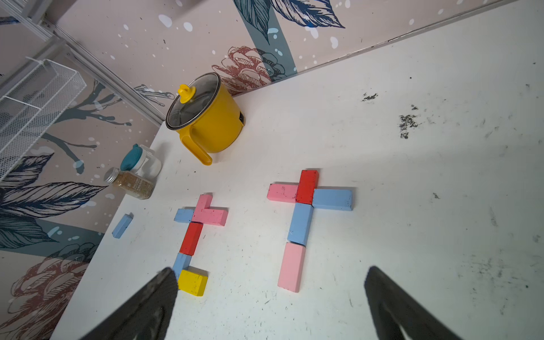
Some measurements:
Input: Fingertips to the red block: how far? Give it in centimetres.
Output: 25.1
